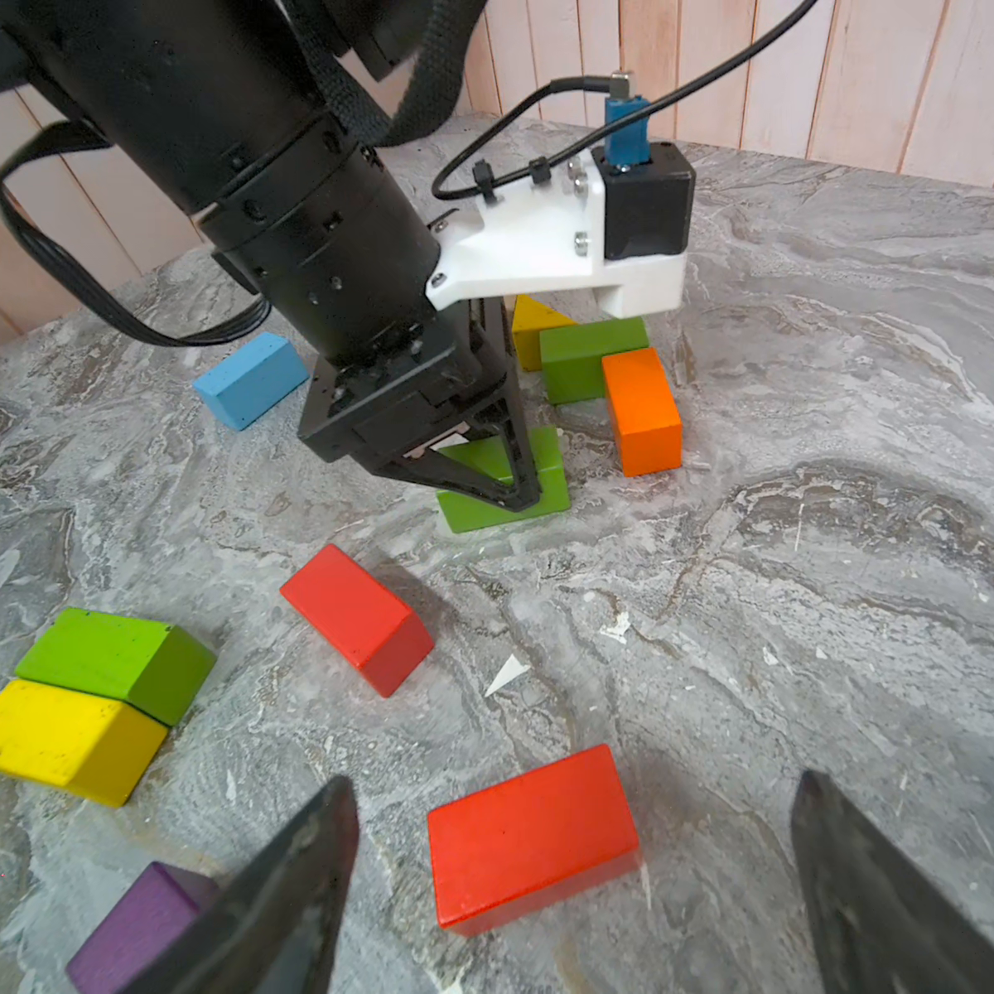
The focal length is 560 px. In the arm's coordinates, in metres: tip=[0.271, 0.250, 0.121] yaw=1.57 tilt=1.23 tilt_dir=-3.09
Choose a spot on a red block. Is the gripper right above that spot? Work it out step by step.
Red block: pixel (537, 840)
Where the gripper would land: (630, 921)
Gap right in the image ≈ -0.025 m
Gap up in the image ≈ 0.015 m
Image right, in the arm's axes = (cos(yaw), sin(yaw)) = (cos(1.57), sin(1.57)) = (0.001, 1.000)
Image up, in the arm's axes = (-sin(yaw), cos(yaw)) = (-1.000, 0.001)
Move = gap right · image right + gap up · image up = -0.025 · (0.001, 1.000) + 0.015 · (-1.000, 0.001) = (-0.015, -0.025) m
Goal = tip + move = (0.271, 0.250) + (-0.015, -0.025) = (0.256, 0.225) m
Distance to move = √((-0.015)² + (-0.025)²) = 0.029 m
Lined up (within 0.02 m)? 0.029 ≥ 0.02, so no
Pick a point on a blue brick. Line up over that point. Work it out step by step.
Blue brick: pixel (260, 374)
Where the gripper would land: (630, 921)
Gap right in the image ≈ -0.216 m
Gap up in the image ≈ 0.261 m
Image right, in the arm's axes = (cos(yaw), sin(yaw)) = (cos(1.57), sin(1.57)) = (0.001, 1.000)
Image up, in the arm's axes = (-sin(yaw), cos(yaw)) = (-1.000, 0.001)
Move = gap right · image right + gap up · image up = -0.216 · (0.001, 1.000) + 0.261 · (-1.000, 0.001) = (-0.261, -0.216) m
Goal = tip + move = (0.271, 0.250) + (-0.261, -0.216) = (0.010, 0.034) m
Distance to move = √((-0.261)² + (-0.216)²) = 0.339 m
Lined up before moving (within 0.02 m)? 0.339 ≥ 0.02, so no
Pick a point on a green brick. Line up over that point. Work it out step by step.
Green brick: pixel (133, 660)
Where the gripper would land: (630, 921)
Gap right in the image ≈ -0.190 m
Gap up in the image ≈ 0.077 m
Image right, in the arm's axes = (cos(yaw), sin(yaw)) = (cos(1.57), sin(1.57)) = (0.001, 1.000)
Image up, in the arm's axes = (-sin(yaw), cos(yaw)) = (-1.000, 0.001)
Move = gap right · image right + gap up · image up = -0.190 · (0.001, 1.000) + 0.077 · (-1.000, 0.001) = (-0.077, -0.190) m
Goal = tip + move = (0.271, 0.250) + (-0.077, -0.190) = (0.194, 0.060) m
Distance to move = √((-0.077)² + (-0.190)²) = 0.205 m
Lined up before moving (within 0.02 m)? 0.205 ≥ 0.02, so no
